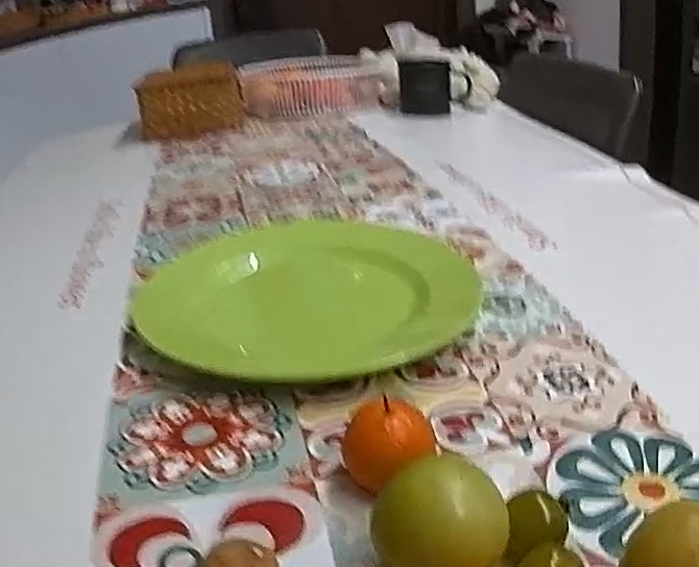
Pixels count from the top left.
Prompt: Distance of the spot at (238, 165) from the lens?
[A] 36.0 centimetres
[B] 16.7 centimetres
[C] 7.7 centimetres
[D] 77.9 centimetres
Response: [D]

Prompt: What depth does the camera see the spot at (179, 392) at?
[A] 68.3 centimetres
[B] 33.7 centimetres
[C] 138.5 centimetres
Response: [B]

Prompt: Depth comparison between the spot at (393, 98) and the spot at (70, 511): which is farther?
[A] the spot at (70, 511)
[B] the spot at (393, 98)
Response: [B]

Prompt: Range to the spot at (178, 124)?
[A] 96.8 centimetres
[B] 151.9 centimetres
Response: [A]

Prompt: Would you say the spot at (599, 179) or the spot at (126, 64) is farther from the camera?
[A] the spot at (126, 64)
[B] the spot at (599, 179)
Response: [A]

